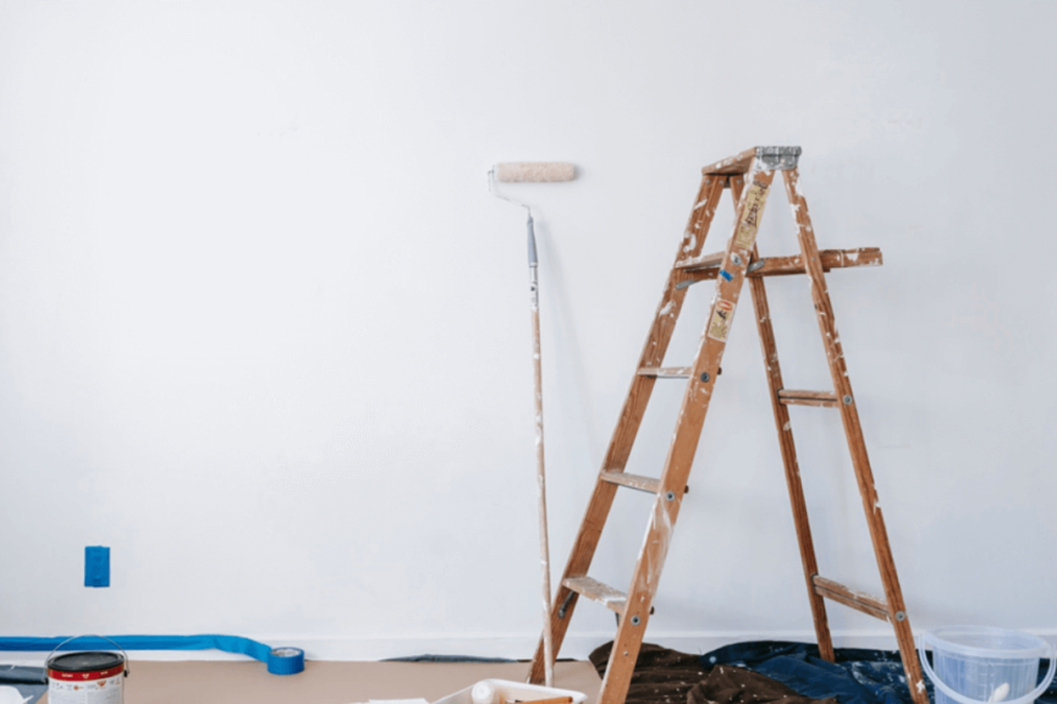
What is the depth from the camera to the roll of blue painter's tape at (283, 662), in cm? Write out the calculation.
Edge pixels: (266, 661), (304, 661)
Physical size across the view: about 11.2 cm
Size in pixels = 304 - 266 = 38 px
Focal length: about 890 px
Depth = focal length * physical size / size in pixels = 890 * 11.2 / 38 = 262.3 cm
